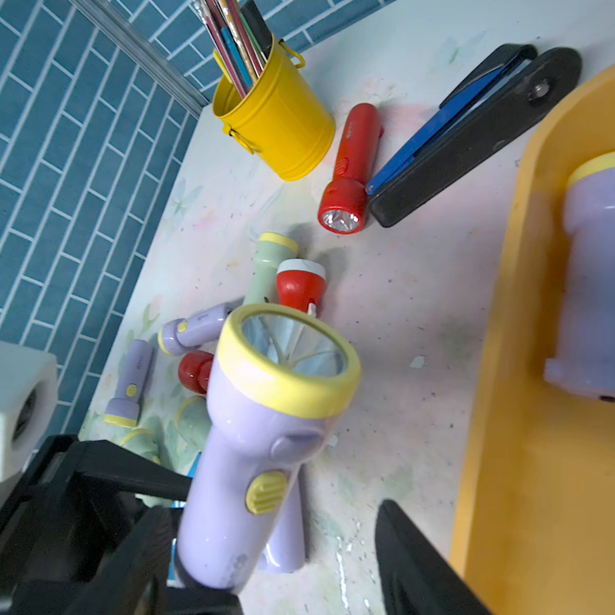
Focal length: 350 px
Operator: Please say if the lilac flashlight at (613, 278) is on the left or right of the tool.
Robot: right
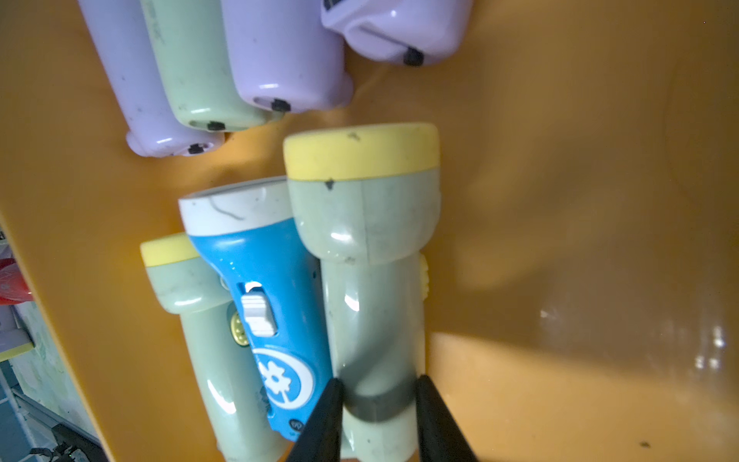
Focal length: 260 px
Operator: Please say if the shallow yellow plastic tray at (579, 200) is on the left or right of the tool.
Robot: right
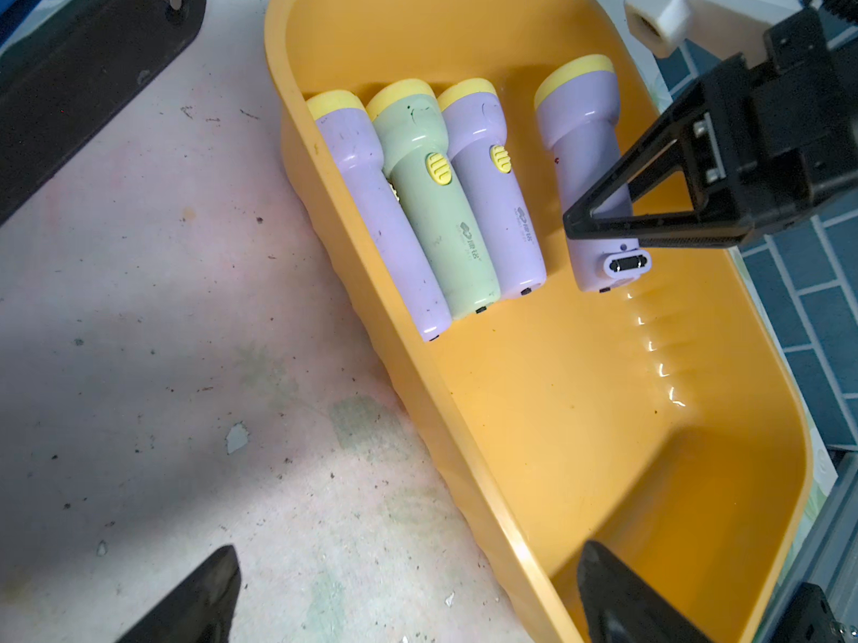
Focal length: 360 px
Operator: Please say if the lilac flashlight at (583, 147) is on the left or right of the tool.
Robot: right
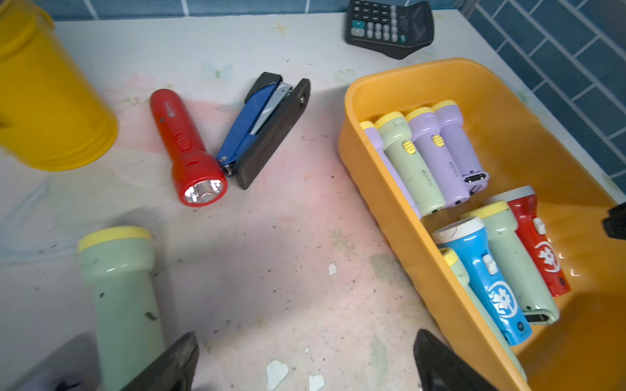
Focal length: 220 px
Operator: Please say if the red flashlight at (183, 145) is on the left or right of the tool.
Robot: left
